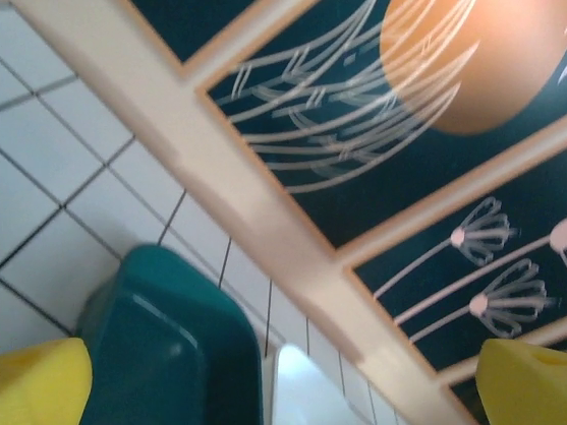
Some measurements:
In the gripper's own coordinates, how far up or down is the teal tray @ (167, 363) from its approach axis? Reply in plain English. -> The gripper's vertical error to the teal tray @ (167, 363), expressed in its own frame, is 0.21 meters down.
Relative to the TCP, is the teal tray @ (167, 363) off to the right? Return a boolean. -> False
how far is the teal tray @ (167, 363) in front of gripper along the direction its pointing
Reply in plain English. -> Moving straight along its axis, the tool tip reaches the level of the teal tray @ (167, 363) after 0.19 meters.
